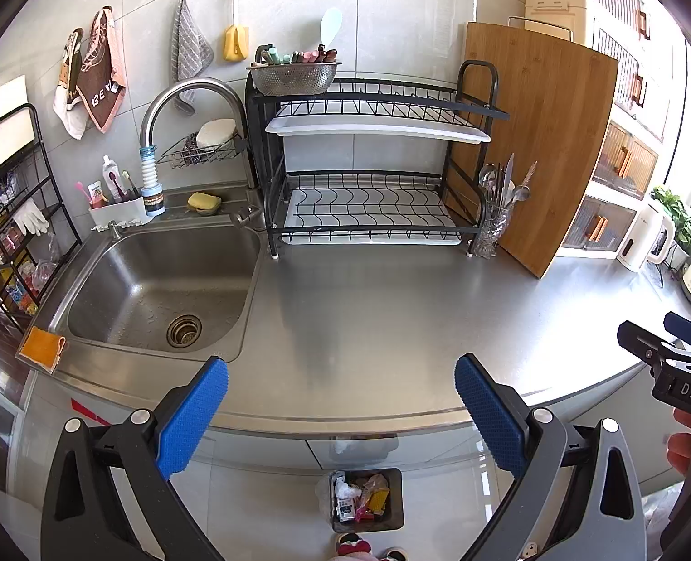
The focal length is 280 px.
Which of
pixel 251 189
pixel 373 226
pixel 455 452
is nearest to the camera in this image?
pixel 373 226

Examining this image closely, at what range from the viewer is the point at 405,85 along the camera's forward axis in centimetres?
50.5

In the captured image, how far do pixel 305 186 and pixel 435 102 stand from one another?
41.3 centimetres

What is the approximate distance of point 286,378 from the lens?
0.362m

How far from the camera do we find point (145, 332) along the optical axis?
2.122 ft

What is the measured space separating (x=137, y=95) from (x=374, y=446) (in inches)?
39.74

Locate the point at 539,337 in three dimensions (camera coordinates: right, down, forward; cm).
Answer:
(34.8, 10.2, 40.5)

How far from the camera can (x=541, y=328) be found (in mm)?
418

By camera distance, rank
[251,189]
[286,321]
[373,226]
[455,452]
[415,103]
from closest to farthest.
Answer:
1. [415,103]
2. [286,321]
3. [373,226]
4. [251,189]
5. [455,452]

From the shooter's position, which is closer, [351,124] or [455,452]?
[351,124]

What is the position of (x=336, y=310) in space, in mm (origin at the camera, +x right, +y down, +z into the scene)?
(-14, 48, 448)

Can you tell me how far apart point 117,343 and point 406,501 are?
1120mm

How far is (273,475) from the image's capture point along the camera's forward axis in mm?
855

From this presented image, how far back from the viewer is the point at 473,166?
54.1 cm

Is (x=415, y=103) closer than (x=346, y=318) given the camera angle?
Yes

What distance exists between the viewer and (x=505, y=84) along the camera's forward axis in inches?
15.27

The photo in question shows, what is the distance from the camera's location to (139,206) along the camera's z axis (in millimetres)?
600

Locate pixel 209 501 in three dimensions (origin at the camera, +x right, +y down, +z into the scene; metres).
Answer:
(-0.534, 0.873, 0.740)

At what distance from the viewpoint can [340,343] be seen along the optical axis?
1.325ft

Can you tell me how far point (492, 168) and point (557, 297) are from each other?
31.0 cm

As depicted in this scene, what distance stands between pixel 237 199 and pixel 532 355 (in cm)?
76.5

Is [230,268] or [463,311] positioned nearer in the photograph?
[463,311]

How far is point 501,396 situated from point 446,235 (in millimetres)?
510
